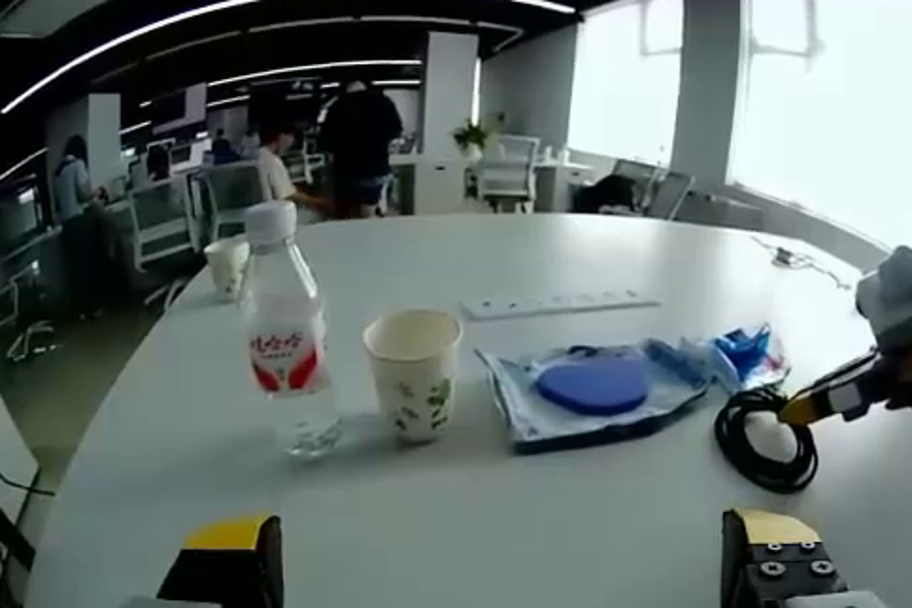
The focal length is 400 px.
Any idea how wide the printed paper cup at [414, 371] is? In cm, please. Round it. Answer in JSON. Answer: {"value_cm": 5}
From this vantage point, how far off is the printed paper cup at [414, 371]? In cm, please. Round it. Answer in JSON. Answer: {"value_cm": 25}
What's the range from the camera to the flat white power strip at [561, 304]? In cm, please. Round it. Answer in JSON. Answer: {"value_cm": 53}
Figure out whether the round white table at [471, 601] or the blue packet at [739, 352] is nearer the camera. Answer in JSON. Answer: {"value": "round white table"}
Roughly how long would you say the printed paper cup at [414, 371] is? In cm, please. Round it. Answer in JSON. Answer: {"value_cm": 10}
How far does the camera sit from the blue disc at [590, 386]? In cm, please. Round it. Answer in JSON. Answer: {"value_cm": 34}
